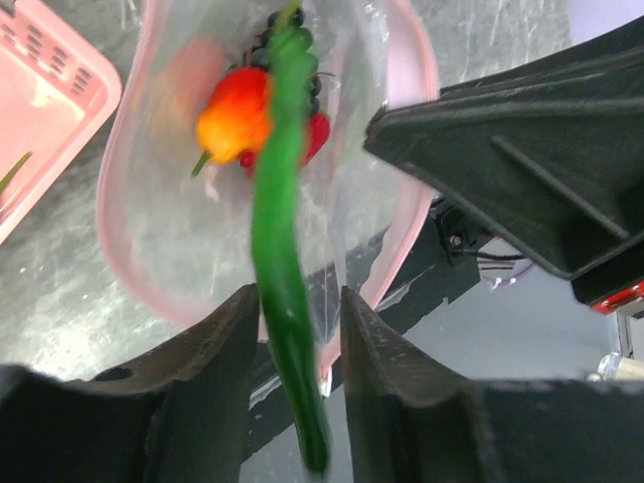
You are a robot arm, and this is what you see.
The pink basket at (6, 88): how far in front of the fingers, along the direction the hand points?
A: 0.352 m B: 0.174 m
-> B
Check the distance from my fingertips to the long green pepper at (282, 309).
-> 0.012 m
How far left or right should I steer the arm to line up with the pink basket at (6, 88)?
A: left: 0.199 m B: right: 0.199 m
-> A
